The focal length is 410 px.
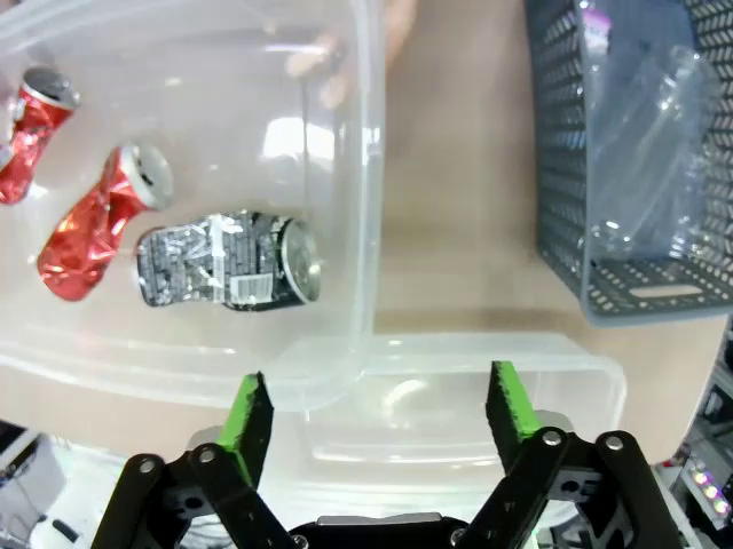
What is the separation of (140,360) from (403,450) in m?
0.320

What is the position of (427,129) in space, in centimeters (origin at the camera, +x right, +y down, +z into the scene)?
(5.2, -13.1, 33.9)

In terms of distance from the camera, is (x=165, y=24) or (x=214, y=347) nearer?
(x=165, y=24)

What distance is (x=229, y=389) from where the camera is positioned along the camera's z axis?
422 millimetres

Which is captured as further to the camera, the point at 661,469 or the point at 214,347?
the point at 661,469

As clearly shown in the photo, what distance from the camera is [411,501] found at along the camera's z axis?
47.1 cm

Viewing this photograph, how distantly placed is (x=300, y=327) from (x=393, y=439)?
168mm

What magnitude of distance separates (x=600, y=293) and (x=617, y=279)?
42 mm

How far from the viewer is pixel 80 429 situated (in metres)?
0.477

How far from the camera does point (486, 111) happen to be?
330mm

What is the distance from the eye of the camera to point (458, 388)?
16.46 inches

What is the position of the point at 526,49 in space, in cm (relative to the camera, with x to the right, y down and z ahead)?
(14.0, -20.5, 30.9)

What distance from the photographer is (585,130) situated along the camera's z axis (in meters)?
0.229

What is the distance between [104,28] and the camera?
0.297m

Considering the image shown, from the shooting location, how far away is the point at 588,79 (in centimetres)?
22.0

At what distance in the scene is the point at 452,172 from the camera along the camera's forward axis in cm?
34.9

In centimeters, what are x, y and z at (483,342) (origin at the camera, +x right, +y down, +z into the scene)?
(11.2, 5.8, 38.8)

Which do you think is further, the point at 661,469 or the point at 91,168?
the point at 661,469

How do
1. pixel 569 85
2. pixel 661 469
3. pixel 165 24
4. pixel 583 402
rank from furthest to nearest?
1. pixel 661 469
2. pixel 583 402
3. pixel 165 24
4. pixel 569 85

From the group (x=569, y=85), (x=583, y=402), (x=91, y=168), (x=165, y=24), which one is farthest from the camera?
(x=583, y=402)

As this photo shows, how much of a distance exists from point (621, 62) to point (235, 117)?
0.359m

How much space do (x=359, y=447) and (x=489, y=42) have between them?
436 mm

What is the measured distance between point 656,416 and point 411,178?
0.434m
